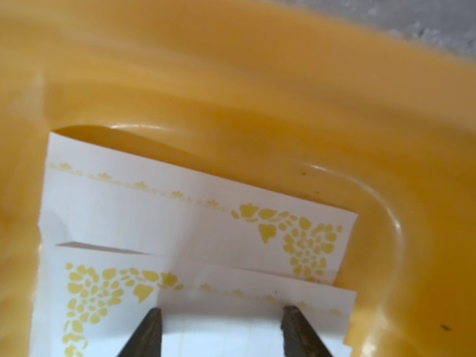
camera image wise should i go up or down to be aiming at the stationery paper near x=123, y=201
Up.

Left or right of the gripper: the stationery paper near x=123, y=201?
Left.

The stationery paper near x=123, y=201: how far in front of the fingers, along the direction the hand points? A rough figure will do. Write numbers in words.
One centimetre.

